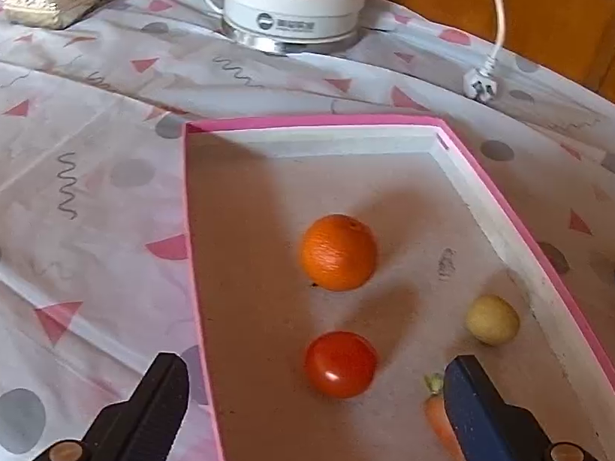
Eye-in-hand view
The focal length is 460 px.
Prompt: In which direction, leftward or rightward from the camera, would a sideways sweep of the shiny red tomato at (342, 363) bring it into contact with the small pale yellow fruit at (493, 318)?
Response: rightward

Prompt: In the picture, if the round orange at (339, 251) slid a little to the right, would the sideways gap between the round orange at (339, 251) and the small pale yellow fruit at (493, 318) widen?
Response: no

